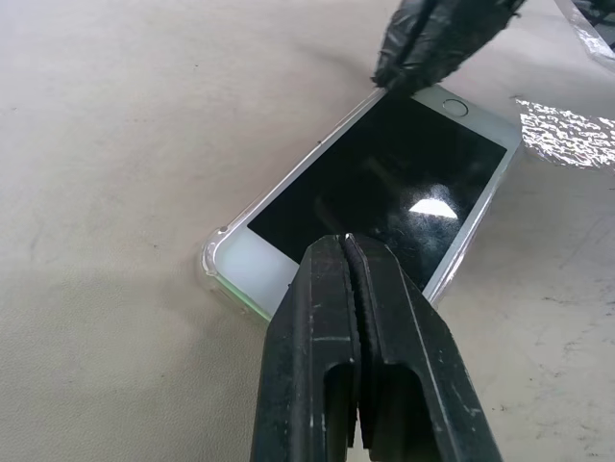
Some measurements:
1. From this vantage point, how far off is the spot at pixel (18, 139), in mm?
113 mm
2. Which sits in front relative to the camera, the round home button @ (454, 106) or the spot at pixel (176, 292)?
The spot at pixel (176, 292)
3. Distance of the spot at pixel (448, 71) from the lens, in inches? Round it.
6 in
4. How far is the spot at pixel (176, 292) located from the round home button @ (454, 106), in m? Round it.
0.13 m
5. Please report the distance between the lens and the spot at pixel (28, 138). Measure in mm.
114 mm
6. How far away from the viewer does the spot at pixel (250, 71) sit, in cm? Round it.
15 cm
